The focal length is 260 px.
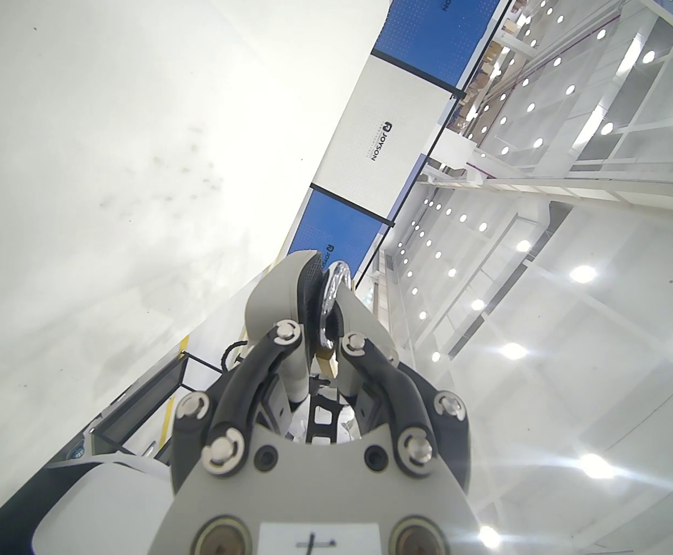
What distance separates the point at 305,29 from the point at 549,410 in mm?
9068

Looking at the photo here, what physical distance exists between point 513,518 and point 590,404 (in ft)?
11.730

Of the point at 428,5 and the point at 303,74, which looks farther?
the point at 428,5

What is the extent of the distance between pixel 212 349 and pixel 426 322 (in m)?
9.207

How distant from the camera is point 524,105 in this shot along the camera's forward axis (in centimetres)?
915.7

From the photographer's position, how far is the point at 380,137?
105.56 inches

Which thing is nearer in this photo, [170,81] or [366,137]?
[170,81]

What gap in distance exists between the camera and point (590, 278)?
6.524m

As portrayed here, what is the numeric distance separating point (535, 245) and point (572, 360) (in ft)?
11.967

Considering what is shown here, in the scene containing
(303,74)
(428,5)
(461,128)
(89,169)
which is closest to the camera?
(89,169)

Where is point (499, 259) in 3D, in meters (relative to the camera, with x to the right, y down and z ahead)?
(5.700, -0.644, 9.103)

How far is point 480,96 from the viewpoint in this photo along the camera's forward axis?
10.497 metres

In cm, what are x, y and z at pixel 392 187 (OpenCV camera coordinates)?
(60.9, -98.6, 285.0)

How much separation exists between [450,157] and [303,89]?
1121.2 centimetres

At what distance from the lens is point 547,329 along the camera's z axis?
7.158 metres

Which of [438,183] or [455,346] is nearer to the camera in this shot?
[455,346]

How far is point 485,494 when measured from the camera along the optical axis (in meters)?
7.032

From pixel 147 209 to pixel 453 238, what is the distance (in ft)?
39.114

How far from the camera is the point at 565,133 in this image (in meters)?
7.338

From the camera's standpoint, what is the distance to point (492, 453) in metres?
7.297

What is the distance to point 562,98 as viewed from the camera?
7711 millimetres

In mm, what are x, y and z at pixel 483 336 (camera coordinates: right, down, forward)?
(4905, 1958, 8689)

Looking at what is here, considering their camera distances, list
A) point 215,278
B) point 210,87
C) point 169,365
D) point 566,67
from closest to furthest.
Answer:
point 210,87
point 215,278
point 169,365
point 566,67
